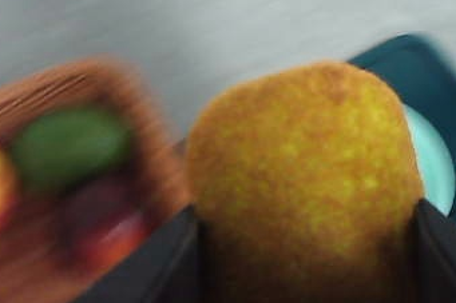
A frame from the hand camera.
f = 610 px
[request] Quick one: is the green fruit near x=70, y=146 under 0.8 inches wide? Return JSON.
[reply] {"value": false}
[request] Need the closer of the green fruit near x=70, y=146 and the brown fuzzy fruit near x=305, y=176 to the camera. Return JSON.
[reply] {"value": "brown fuzzy fruit"}
